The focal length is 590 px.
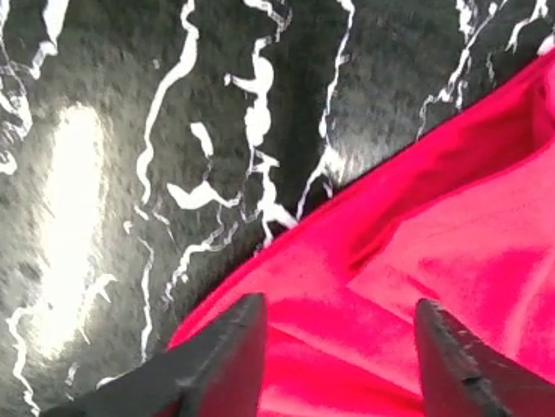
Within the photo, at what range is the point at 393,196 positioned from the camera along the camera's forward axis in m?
0.211

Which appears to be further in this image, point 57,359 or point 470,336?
point 57,359

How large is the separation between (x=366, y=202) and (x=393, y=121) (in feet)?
0.102

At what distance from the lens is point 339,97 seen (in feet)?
0.683

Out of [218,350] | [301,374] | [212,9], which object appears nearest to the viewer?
[218,350]

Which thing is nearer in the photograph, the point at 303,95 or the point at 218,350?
the point at 218,350

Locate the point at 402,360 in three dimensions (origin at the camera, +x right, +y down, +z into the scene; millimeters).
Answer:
(48, 58, 219)

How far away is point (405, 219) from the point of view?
197mm

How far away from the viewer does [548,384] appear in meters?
0.086

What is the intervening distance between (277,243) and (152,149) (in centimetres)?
5.4

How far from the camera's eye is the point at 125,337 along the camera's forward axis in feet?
0.732

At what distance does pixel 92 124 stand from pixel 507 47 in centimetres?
14.8

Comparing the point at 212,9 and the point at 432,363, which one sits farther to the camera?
the point at 212,9

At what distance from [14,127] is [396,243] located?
0.133m

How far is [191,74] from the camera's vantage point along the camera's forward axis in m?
0.205

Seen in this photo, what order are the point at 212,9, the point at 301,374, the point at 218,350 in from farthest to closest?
1. the point at 301,374
2. the point at 212,9
3. the point at 218,350

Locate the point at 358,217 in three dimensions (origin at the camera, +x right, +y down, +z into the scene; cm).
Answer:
(3.0, 0.3, 21.1)

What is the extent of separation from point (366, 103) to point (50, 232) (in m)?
0.119

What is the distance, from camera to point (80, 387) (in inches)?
8.91

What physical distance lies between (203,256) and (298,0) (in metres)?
0.095

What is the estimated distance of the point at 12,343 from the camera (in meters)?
0.221

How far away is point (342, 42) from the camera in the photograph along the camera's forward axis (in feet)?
0.671

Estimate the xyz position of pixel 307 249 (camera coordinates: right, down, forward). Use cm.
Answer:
(1.1, 1.5, 21.2)
